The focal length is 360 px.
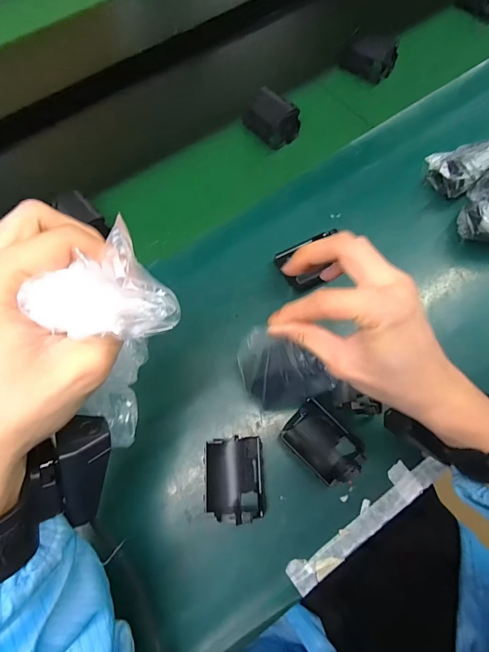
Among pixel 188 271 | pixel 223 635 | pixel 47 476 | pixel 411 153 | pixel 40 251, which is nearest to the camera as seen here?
pixel 40 251

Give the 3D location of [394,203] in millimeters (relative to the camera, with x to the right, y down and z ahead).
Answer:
(188, -154, 452)

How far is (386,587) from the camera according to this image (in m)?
0.434

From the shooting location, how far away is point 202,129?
2.350 ft

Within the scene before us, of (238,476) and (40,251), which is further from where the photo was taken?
(238,476)

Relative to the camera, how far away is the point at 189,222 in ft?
1.465

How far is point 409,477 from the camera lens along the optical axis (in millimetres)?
347

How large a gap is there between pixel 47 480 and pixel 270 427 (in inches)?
8.37

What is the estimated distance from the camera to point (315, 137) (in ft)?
1.597

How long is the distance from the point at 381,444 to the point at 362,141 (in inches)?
15.00

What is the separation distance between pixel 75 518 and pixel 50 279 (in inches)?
6.30

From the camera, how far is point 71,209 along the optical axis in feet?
1.371

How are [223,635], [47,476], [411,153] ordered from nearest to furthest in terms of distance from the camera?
1. [47,476]
2. [223,635]
3. [411,153]

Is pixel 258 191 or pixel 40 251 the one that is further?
pixel 258 191

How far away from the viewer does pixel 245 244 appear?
42.6 centimetres

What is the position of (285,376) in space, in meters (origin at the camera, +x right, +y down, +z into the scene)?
(0.035, 0.042, 0.301)

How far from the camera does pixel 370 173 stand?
18.16 inches

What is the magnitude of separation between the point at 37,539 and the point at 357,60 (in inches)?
26.09

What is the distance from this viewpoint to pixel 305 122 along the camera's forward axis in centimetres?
49.6

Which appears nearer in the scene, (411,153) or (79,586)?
(79,586)

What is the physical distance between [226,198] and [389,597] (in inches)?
20.63

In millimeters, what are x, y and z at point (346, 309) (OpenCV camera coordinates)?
(66, -11, 232)

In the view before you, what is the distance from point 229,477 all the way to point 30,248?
0.265 meters
